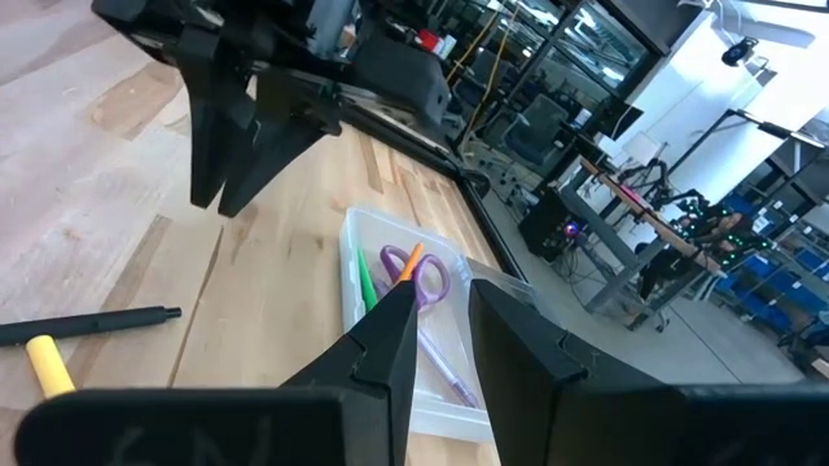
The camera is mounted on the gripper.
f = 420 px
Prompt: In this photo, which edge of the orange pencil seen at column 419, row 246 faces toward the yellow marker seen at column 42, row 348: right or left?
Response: Left.

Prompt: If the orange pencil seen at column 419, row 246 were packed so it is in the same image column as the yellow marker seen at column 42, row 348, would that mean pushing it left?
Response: Yes.

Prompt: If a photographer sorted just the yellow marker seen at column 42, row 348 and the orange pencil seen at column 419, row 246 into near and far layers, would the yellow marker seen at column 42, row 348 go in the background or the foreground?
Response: The foreground.

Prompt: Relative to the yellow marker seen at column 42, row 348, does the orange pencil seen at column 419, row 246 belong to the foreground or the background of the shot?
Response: The background.

